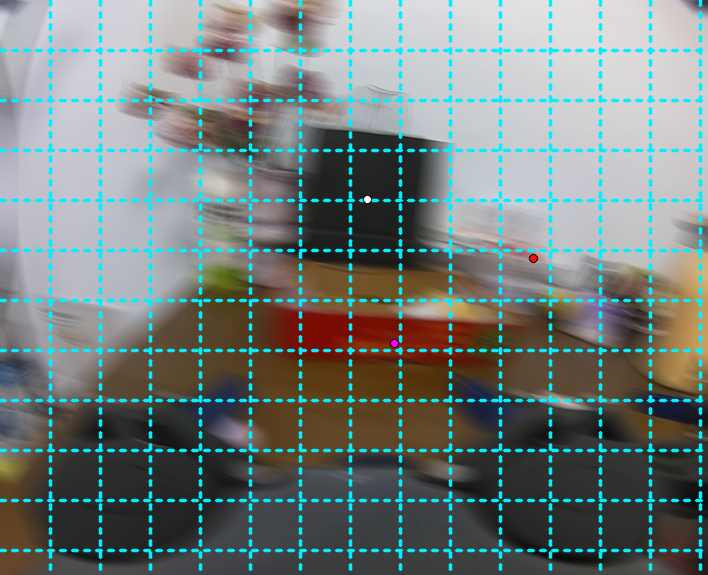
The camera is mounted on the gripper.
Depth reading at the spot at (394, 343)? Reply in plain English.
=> The depth is 41.9 cm.
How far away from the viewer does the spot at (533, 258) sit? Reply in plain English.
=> Close to 70.0 cm.
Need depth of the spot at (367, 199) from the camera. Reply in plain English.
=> The spot at (367, 199) sits about 60.6 cm away.
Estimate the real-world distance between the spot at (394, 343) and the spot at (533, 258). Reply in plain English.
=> They're about 49.2 cm apart.
